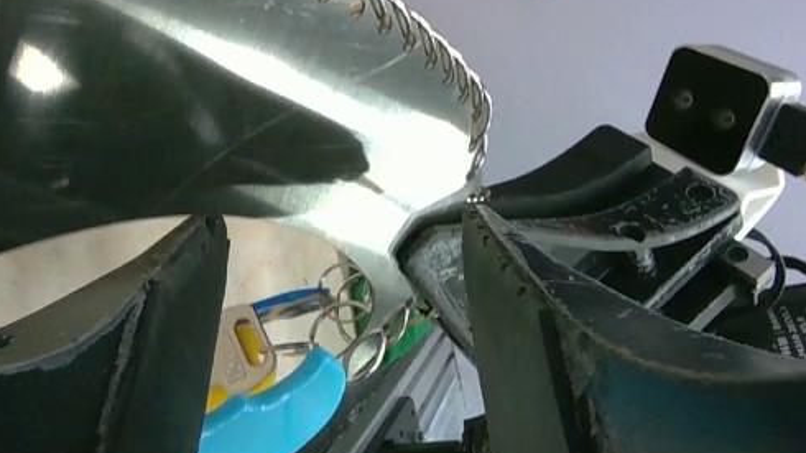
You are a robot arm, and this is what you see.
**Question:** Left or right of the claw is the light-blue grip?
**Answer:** left

